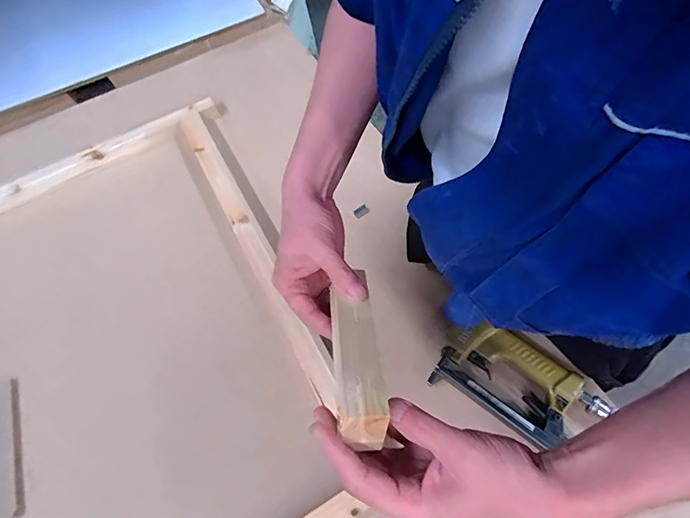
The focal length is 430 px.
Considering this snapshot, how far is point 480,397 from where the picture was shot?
1.662ft

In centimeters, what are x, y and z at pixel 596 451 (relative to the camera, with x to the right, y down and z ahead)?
(17.1, 13.1, 27.6)

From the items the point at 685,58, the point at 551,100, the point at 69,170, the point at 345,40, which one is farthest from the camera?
the point at 69,170

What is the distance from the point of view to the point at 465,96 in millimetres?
297

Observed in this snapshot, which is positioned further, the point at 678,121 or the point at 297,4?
the point at 297,4

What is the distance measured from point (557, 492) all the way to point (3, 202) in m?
0.944

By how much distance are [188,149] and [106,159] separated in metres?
0.162

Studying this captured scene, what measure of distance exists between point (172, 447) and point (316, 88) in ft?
1.536

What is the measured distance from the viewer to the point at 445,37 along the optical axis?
0.231 metres

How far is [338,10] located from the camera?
395mm

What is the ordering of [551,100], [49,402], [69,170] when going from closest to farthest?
1. [551,100]
2. [49,402]
3. [69,170]

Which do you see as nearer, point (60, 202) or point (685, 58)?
point (685, 58)

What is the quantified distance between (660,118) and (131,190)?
869 millimetres

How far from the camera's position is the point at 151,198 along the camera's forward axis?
85.8 cm

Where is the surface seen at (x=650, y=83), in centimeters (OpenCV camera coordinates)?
(12.2, -7.0, 16.1)

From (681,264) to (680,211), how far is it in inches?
0.96

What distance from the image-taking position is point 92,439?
1.923 feet

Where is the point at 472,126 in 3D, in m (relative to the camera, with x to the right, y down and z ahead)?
(0.096, -0.100, 0.313)

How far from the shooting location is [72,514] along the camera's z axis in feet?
1.764

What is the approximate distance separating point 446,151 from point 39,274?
80.6 centimetres

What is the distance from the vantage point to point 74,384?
627 mm

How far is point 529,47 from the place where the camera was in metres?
0.211

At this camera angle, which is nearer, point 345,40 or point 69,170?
point 345,40
